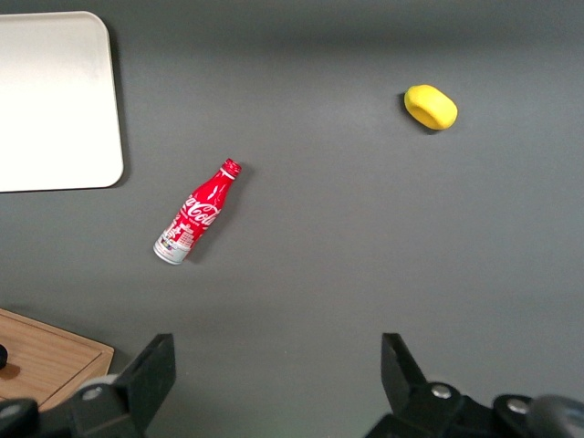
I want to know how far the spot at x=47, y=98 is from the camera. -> 55.4 cm or so.
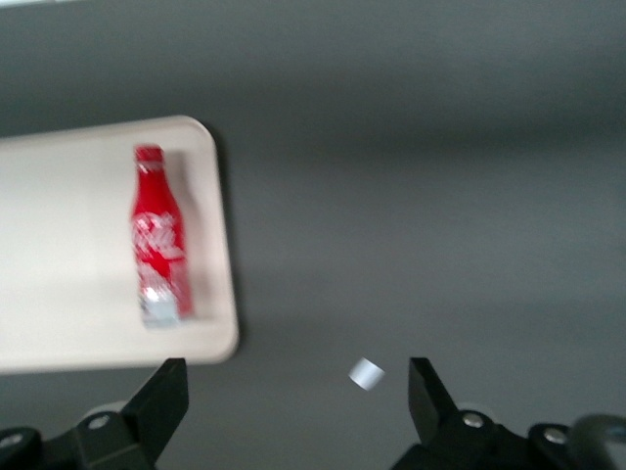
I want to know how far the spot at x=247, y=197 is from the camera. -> 40.8 cm or so.
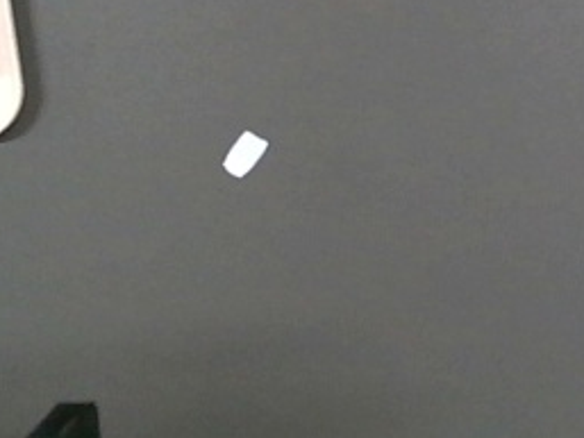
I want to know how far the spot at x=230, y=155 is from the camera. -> 57.6 cm or so.
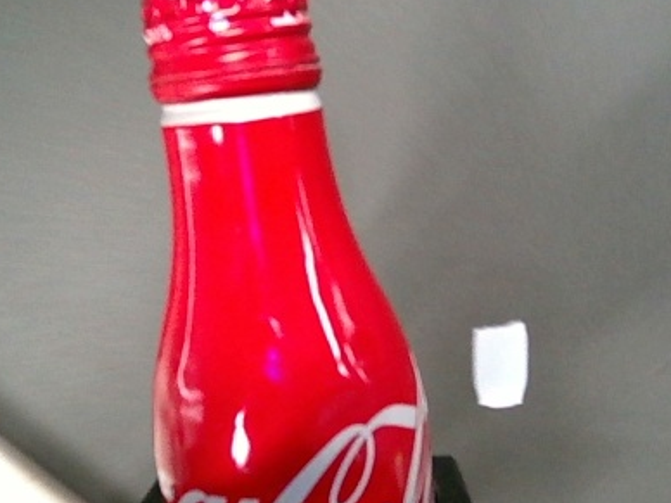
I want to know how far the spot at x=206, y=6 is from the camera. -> 10.1 cm or so.
